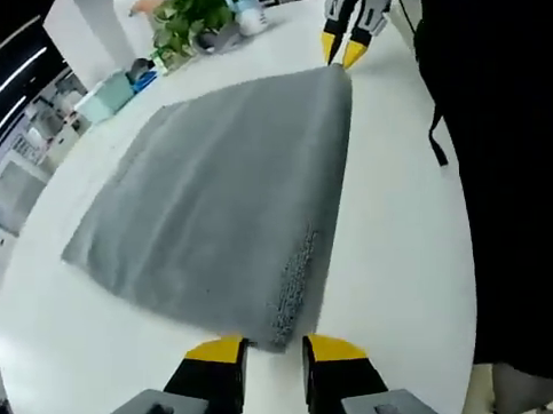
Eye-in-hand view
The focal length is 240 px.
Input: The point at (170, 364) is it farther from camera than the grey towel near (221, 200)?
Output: No.
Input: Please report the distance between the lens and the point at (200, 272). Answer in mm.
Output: 168
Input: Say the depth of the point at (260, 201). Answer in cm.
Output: 19.1
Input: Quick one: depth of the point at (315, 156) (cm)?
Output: 20.5
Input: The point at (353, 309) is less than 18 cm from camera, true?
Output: Yes.
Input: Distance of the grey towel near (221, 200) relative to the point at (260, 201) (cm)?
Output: 3.7
